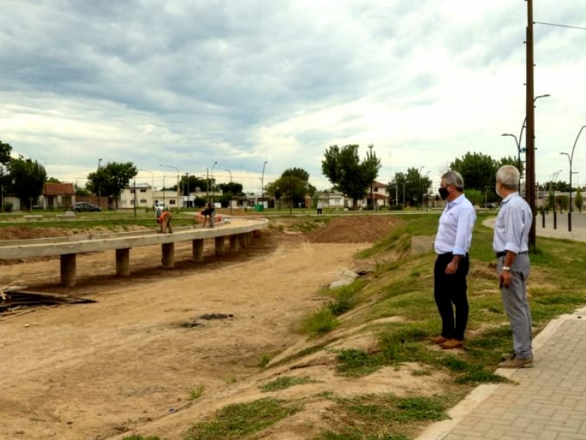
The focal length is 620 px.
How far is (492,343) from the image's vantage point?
282 inches

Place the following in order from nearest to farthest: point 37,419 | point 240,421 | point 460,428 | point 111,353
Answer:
point 460,428 < point 240,421 < point 37,419 < point 111,353

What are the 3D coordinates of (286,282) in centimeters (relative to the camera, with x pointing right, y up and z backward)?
(-25, -228, -2247)

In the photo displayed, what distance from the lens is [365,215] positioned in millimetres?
57958

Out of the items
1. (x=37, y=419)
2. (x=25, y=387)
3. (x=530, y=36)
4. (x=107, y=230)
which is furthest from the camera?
(x=107, y=230)

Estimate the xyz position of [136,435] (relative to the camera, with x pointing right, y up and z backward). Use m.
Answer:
(-1.53, -2.11, -6.06)

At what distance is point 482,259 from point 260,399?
32.7ft

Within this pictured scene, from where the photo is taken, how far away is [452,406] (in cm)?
511

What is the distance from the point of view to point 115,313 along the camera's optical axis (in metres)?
16.4

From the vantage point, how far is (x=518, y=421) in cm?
441

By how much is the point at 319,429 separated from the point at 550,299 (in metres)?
6.33

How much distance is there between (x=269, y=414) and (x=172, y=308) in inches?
476

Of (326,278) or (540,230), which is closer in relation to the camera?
(540,230)

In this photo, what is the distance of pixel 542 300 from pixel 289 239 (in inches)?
1513

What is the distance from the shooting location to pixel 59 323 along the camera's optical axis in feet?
49.4

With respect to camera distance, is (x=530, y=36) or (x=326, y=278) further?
(x=326, y=278)

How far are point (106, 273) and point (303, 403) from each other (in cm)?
2351

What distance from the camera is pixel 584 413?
4.41 meters

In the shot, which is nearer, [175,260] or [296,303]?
[296,303]

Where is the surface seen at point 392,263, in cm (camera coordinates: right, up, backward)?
(351, -153, -2193)

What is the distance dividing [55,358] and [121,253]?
608 inches

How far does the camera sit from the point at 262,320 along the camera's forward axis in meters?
14.5

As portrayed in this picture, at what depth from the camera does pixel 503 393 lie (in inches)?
204
